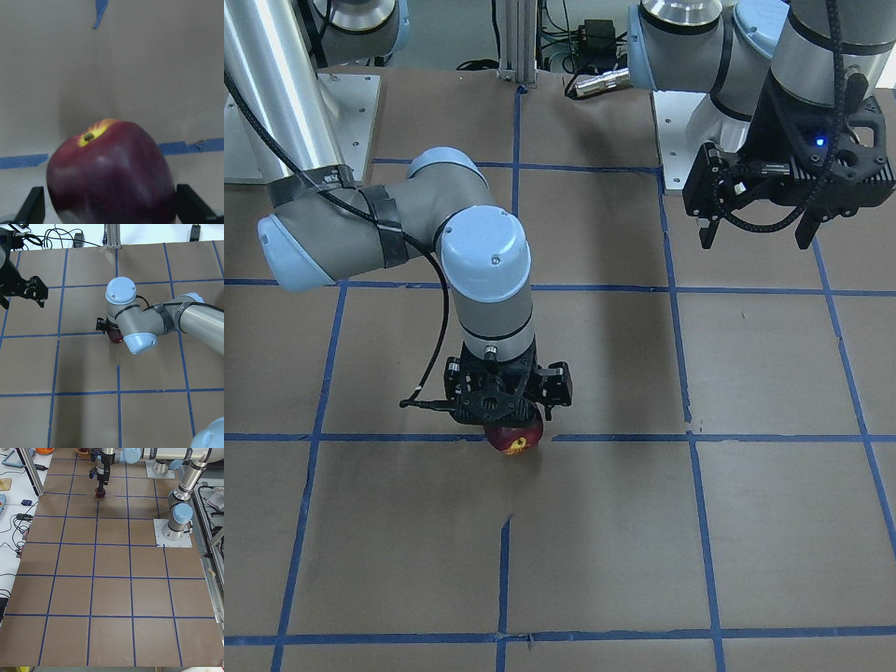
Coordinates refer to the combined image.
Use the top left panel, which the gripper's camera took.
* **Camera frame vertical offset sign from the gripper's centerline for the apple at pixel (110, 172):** up
